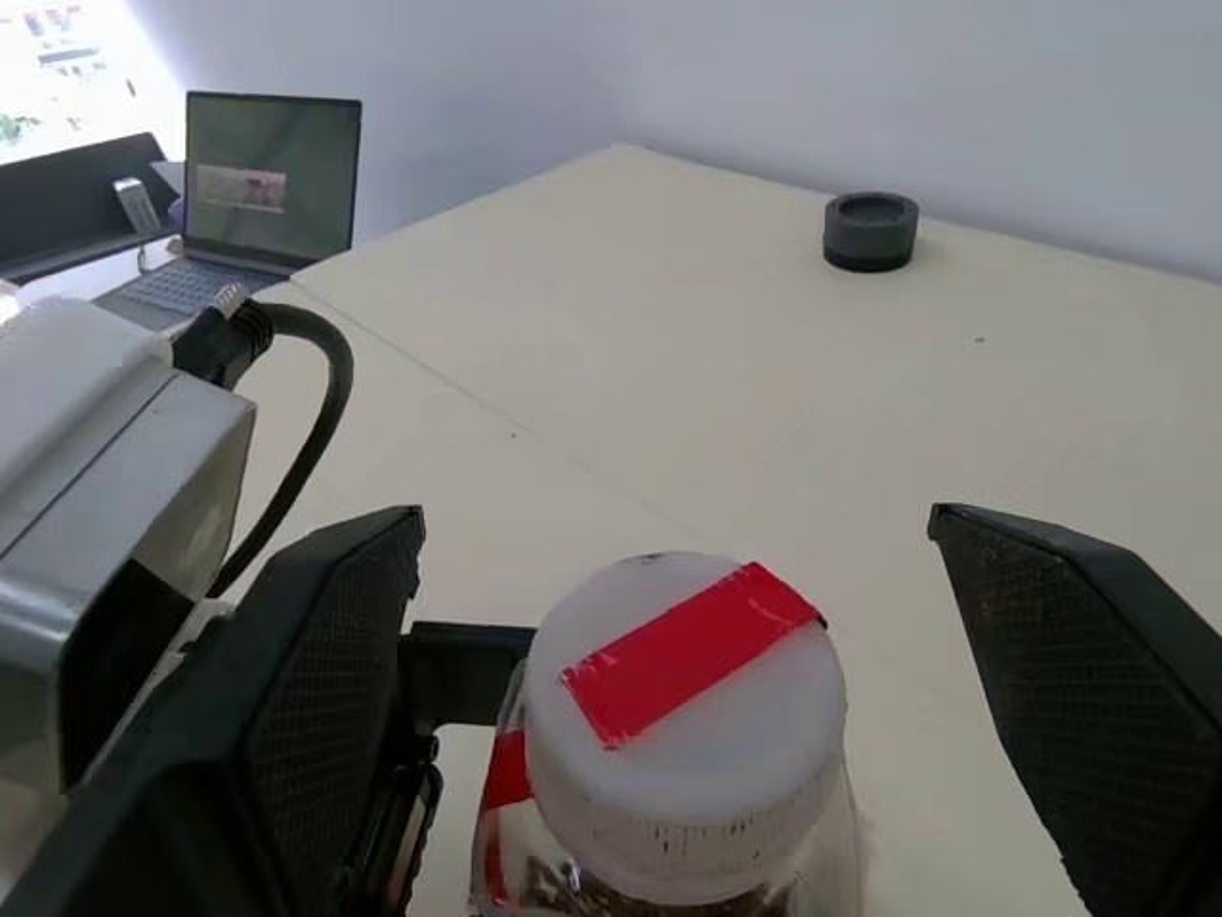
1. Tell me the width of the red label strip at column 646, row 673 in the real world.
1.0 cm.
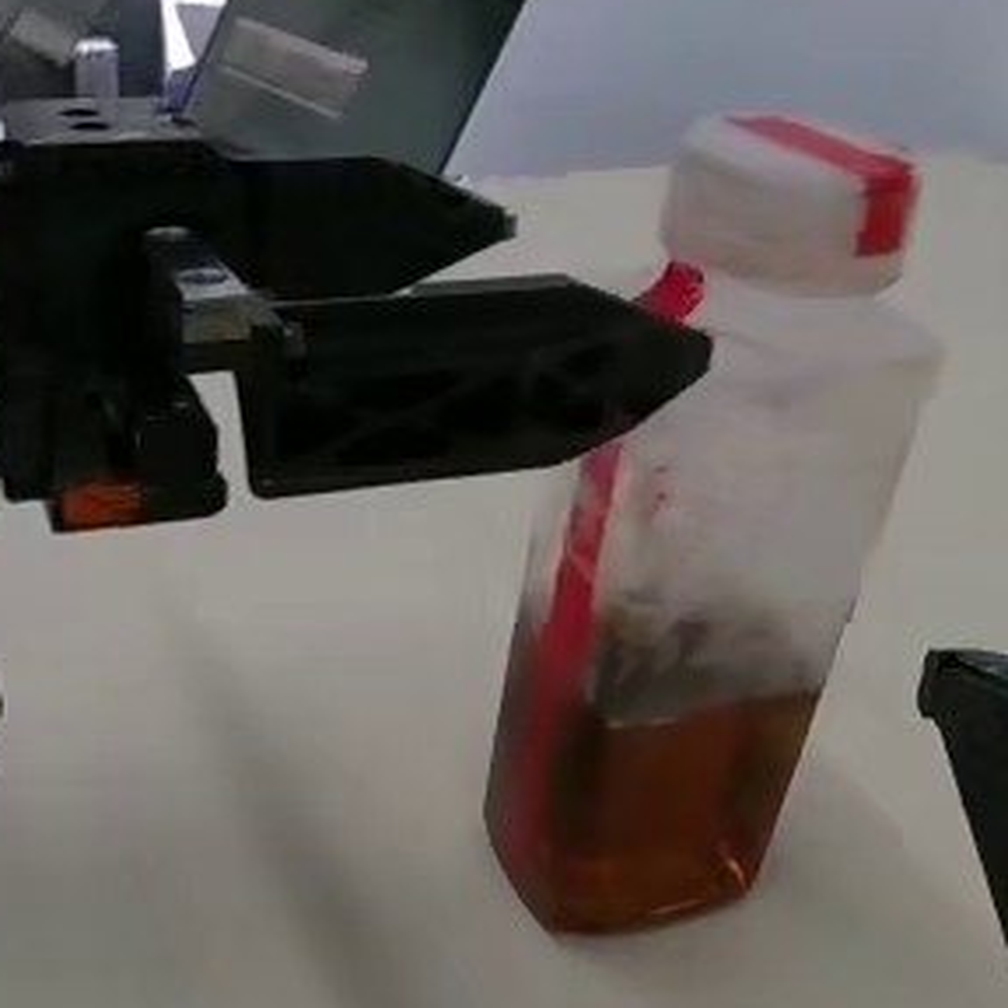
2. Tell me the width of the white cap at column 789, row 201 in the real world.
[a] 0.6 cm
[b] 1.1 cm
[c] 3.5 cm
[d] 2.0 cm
[c]
